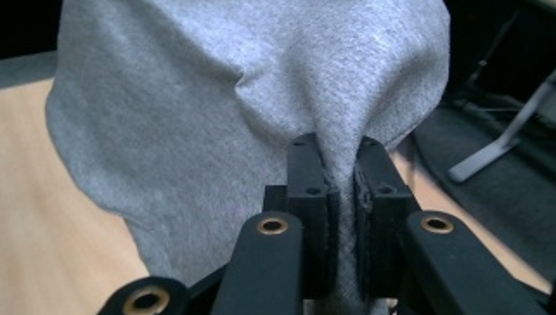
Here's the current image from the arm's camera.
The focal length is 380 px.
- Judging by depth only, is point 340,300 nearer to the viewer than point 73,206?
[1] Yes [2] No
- 1
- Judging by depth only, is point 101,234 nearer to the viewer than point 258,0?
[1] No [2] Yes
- 1
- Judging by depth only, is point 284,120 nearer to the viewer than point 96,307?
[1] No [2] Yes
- 2
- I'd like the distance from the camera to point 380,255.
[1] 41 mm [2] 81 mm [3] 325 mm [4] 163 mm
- 2
